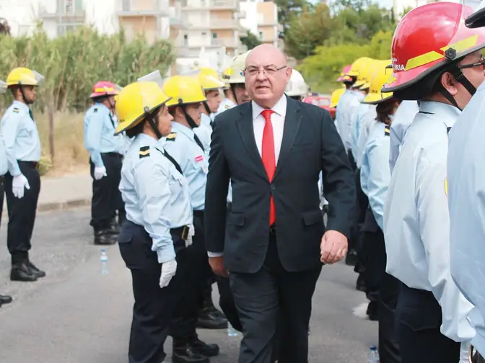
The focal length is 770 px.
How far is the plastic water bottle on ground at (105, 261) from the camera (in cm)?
942.2
